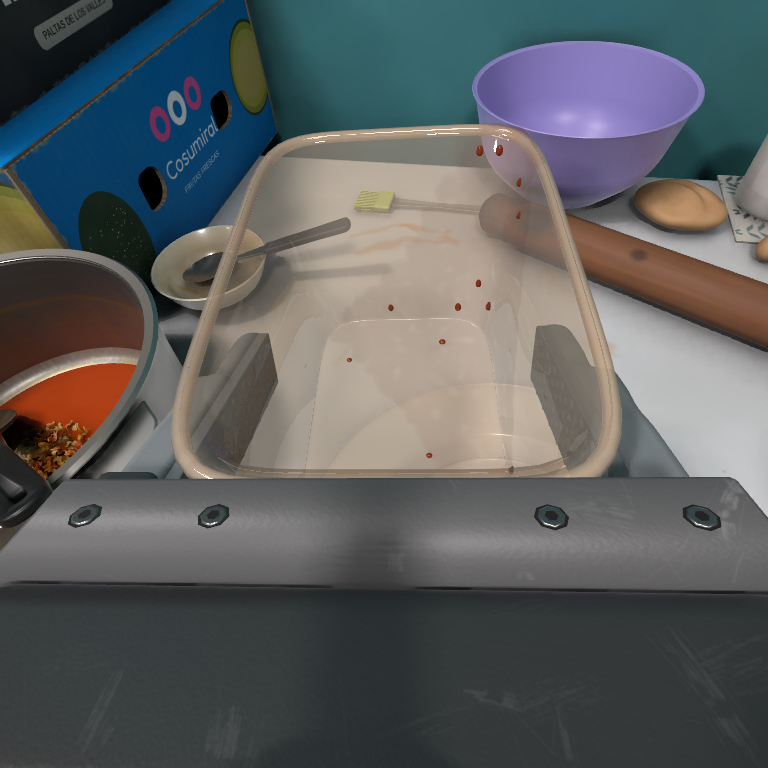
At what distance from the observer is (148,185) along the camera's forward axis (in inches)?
25.29

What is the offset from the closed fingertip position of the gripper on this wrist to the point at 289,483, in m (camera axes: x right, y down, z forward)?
(-0.021, 0.026, -0.085)

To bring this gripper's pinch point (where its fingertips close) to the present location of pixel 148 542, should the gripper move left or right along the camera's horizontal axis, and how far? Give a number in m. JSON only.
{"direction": "left", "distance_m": 0.040}

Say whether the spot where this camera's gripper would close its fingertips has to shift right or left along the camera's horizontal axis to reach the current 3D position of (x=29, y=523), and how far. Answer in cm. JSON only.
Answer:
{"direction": "left", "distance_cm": 6.1}

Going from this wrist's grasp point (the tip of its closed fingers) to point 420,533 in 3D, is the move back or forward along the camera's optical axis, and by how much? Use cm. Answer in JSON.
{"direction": "back", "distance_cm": 9.6}

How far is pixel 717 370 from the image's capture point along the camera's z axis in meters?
0.401

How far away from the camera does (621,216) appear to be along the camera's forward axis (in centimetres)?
53.3

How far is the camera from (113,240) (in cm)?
44.6

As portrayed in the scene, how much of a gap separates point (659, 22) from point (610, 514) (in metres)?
0.687

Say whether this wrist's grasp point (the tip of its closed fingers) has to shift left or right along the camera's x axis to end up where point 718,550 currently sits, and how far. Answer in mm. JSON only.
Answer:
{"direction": "right", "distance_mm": 38}

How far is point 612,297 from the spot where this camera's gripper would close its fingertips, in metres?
0.374

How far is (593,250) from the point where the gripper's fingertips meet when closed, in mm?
359

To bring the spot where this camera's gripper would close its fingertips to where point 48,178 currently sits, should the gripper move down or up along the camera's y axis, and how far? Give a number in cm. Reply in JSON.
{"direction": "up", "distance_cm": 15.1}

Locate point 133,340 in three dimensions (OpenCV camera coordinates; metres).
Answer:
(-0.227, -0.039, 0.433)

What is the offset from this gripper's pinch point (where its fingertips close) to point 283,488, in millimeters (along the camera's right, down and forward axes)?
(-22, 27, -86)

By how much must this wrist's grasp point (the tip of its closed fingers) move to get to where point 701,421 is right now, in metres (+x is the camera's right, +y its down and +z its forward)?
(0.243, 0.039, 0.210)

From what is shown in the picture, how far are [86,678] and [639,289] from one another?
0.482 metres

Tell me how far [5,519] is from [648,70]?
696 millimetres

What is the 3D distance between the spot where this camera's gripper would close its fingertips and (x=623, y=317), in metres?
0.359

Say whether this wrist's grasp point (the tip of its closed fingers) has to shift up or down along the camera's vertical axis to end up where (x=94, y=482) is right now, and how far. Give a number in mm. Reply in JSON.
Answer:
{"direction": "down", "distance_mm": 27}
